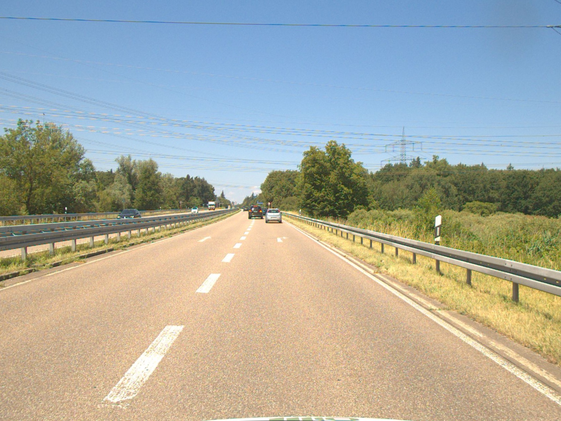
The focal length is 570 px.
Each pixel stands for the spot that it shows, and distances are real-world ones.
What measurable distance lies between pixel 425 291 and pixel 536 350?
14.1 feet

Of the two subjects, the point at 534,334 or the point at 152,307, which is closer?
the point at 534,334

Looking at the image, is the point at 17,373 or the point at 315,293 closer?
the point at 17,373

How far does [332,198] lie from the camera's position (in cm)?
7685

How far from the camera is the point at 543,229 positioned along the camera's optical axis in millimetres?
25458

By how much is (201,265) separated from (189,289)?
4508mm

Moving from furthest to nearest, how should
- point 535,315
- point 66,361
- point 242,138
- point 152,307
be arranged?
point 242,138 > point 152,307 > point 535,315 > point 66,361

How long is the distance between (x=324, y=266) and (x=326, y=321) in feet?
23.9

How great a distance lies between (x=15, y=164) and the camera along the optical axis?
77.7m

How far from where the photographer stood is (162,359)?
570 centimetres

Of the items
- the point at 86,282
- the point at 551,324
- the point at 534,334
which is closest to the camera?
the point at 534,334

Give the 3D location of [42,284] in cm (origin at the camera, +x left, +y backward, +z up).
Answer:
(475, -1137, -140)

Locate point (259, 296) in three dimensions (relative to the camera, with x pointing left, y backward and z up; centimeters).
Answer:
(37, -996, -144)

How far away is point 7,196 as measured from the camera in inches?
2359

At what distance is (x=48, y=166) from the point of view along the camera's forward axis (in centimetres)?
7061

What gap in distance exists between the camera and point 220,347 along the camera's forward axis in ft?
20.5

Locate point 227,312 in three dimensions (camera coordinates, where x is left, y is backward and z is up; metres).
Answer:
(0.78, -8.38, -1.44)

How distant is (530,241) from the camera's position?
25849 millimetres

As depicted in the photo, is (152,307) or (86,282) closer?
(152,307)

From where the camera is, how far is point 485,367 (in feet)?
18.1

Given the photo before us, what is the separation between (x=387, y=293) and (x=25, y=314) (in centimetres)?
598

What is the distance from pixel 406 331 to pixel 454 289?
3098 mm

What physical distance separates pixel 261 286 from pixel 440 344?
524cm
